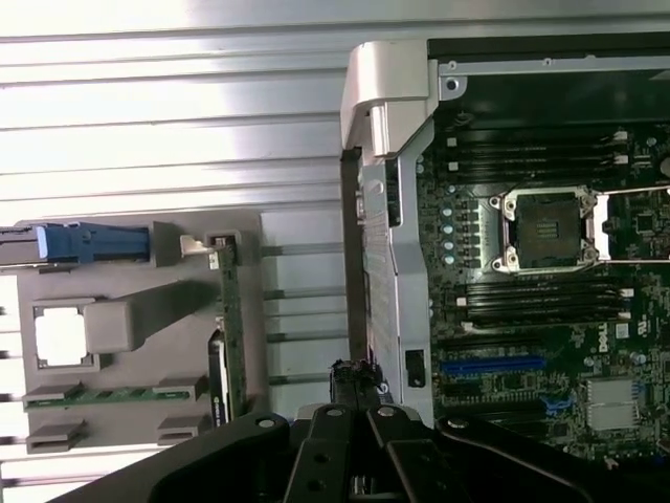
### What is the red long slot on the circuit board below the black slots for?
The long slot there is blue rather than red, and it looks like an expansion card slot.

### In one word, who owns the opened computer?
Unknown

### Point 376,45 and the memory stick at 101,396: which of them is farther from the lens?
the memory stick at 101,396

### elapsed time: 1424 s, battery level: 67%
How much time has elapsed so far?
So far, 1424 s have elapsed.

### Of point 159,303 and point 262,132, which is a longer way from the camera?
point 262,132

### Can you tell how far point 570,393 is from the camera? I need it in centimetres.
~37.0 centimetres

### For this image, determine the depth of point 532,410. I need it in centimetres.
~36.8 centimetres

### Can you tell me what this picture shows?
A black gripper reaches over an open Dell computer with its motherboard exposed, beside a grey holder with computer parts on a ridged metallic surface.

